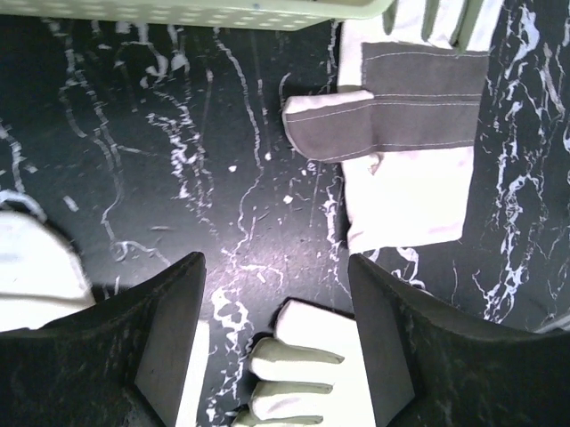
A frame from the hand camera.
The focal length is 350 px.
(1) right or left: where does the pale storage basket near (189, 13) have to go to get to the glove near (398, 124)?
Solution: right
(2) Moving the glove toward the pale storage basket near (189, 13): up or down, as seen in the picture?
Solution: up
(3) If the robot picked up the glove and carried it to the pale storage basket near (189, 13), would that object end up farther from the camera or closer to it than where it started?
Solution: closer
